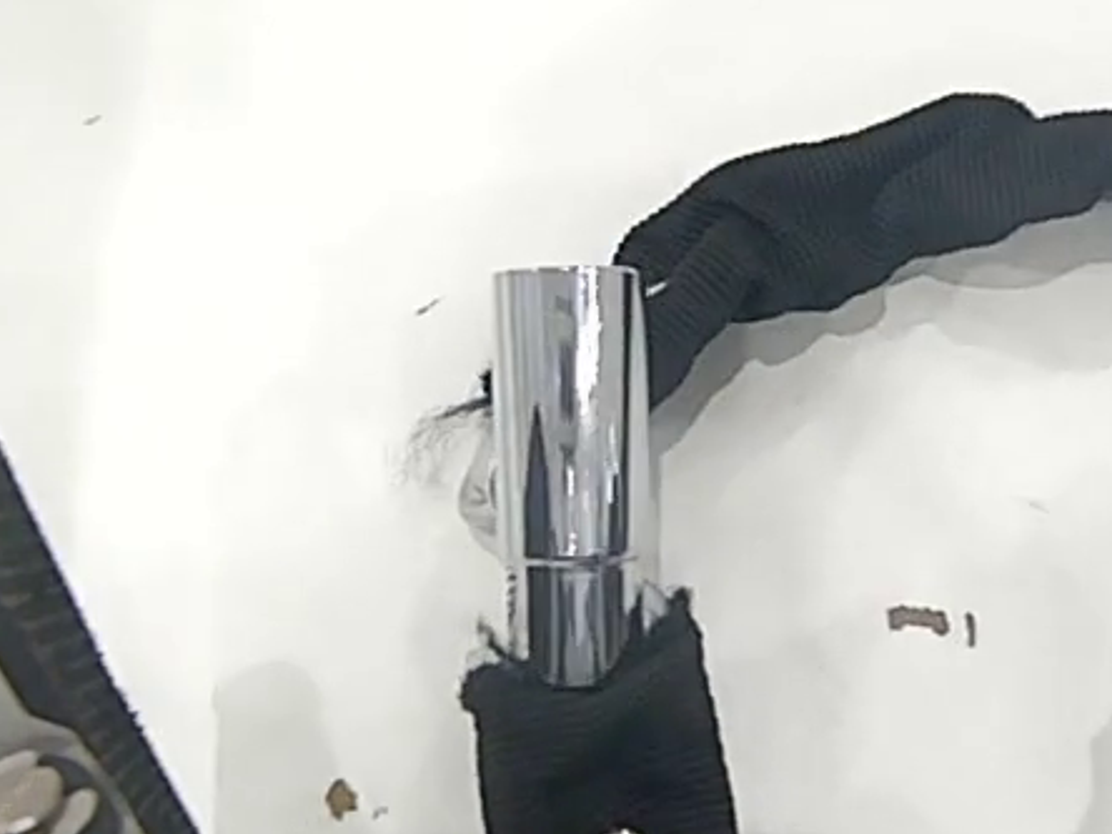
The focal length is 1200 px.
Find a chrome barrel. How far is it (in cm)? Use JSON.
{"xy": [567, 459], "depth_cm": 12.4}
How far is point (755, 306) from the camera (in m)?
0.17
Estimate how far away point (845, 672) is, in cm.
15.9
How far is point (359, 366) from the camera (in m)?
0.19
